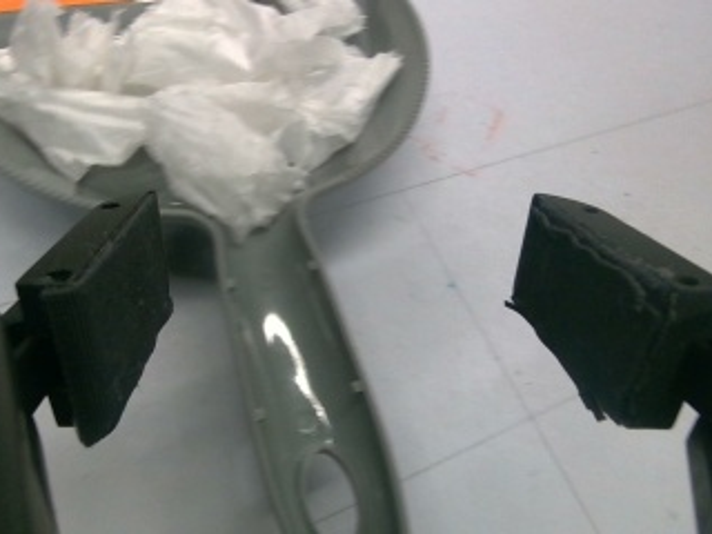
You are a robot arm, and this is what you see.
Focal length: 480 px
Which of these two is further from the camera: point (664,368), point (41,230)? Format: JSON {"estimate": "point (41,230)"}
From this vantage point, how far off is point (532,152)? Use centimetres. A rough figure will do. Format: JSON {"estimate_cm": 21}
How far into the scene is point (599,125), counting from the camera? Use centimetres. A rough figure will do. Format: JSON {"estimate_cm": 22}
